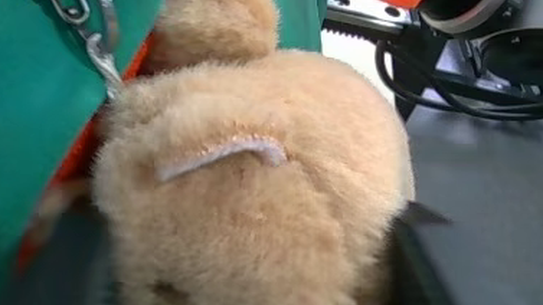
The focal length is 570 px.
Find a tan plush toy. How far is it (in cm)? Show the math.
Position in the image: (252, 268)
Opposite edges: (94, 204), (387, 239)
Size in pixels = sqrt((387 - 94)^2 + (239 - 204)^2) = 295 px
Real size ≈ 4.2 cm
Distance = focal length * real size / size in pixels = 570 * 4.2 / 295 = 8.1 cm
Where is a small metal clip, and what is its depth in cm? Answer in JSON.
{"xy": [102, 0], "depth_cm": 8.0}
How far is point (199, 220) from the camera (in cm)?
7.7
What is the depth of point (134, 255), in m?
0.08
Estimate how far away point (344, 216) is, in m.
0.08
